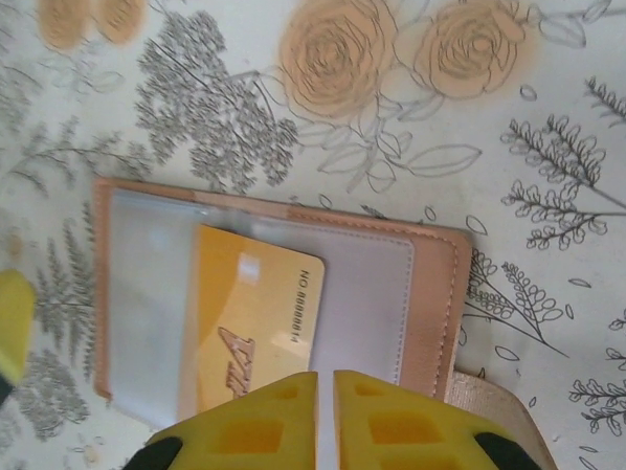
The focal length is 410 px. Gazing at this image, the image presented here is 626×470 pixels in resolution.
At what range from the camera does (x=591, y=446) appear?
105 mm

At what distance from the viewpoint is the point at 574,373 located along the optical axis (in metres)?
0.105

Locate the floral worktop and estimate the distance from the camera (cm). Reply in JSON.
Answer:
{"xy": [568, 140], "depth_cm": 10.1}

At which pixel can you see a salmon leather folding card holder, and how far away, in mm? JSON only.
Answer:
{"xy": [433, 288], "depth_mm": 118}

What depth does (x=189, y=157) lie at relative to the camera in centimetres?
16.2

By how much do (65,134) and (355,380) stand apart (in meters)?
0.191

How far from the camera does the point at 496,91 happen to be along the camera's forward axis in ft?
0.355

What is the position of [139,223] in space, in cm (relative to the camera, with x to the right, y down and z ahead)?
(-7.6, -0.5, 18.0)

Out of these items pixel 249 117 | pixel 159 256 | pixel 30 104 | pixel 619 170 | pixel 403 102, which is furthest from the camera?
pixel 30 104

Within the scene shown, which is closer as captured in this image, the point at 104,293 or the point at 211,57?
the point at 211,57

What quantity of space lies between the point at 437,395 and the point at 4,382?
14.6 cm

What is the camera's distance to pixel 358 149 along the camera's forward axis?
12.8 centimetres

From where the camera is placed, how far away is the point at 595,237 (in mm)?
100

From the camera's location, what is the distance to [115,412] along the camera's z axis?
0.202 metres

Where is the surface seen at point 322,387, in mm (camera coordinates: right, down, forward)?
(4, 53, 142)

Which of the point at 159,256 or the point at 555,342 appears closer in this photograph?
the point at 555,342

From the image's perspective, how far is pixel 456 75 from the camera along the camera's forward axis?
0.113 m

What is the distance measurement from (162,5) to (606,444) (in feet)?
0.681

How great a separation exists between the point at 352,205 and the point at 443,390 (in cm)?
6.3

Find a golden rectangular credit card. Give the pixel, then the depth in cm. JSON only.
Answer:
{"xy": [250, 319], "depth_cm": 15.4}
